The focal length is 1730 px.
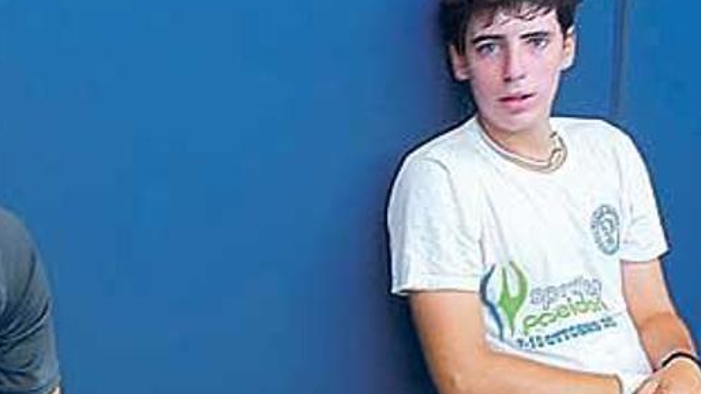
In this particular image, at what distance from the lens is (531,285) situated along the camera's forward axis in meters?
2.09

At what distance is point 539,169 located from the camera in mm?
2117

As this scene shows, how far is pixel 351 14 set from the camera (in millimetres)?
2051

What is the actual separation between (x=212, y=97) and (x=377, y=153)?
0.80 feet

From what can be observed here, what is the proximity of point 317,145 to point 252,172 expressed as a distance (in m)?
0.09

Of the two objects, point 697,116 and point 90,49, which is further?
point 697,116

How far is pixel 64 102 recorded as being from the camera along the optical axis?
187 centimetres

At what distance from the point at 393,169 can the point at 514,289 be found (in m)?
0.21

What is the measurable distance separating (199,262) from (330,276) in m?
0.18

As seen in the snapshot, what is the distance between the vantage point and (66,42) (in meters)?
1.86

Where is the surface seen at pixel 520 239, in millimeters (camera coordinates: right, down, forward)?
(203, 51, 2073)

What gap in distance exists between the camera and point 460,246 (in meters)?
2.03

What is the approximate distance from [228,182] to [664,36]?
665 millimetres

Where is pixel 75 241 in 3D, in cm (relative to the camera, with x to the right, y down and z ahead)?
(-31, 5, 192)

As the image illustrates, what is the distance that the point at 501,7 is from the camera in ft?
6.65

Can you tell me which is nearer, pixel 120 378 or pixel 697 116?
pixel 120 378

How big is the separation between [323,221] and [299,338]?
147 mm

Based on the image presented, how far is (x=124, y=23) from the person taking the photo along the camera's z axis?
6.21ft

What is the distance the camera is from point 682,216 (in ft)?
7.92

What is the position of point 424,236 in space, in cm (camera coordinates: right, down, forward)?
(9, 5, 203)
